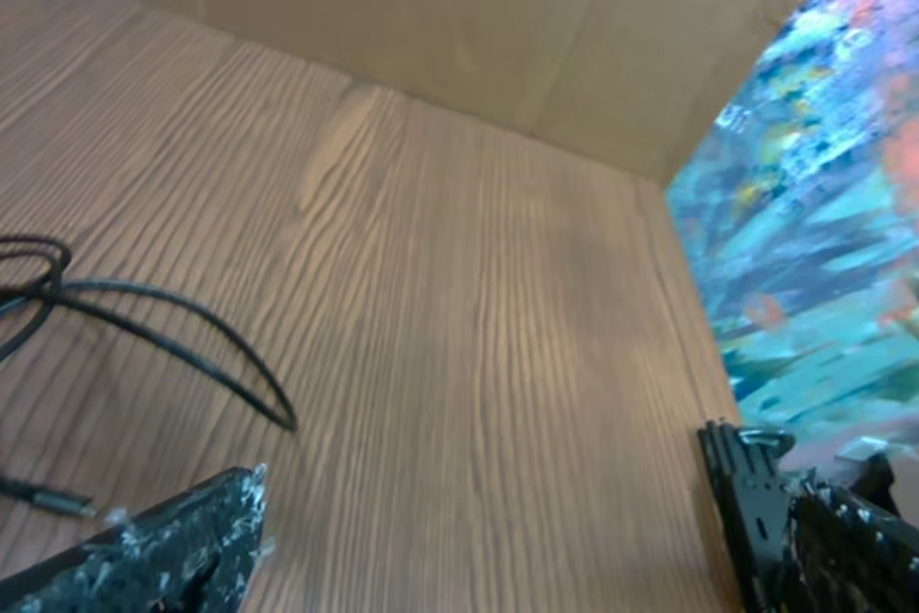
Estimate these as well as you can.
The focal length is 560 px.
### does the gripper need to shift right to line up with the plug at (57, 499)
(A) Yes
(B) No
B

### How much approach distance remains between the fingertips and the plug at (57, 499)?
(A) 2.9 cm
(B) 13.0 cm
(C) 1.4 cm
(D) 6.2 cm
B

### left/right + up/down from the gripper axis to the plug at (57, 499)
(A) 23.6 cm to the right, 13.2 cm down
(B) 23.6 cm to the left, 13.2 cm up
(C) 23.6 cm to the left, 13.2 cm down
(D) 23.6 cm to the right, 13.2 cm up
C

